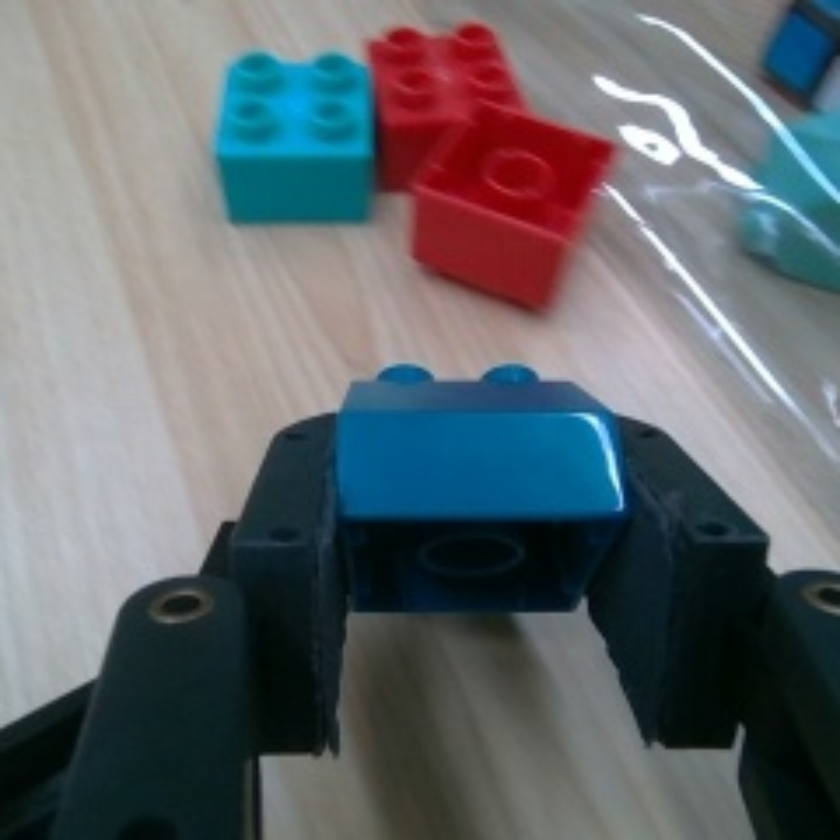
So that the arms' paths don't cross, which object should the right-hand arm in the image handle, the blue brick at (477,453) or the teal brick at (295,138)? The blue brick
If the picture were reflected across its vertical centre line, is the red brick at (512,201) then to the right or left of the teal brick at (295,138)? Left
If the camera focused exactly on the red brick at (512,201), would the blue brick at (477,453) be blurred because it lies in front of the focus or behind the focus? In front of the focus
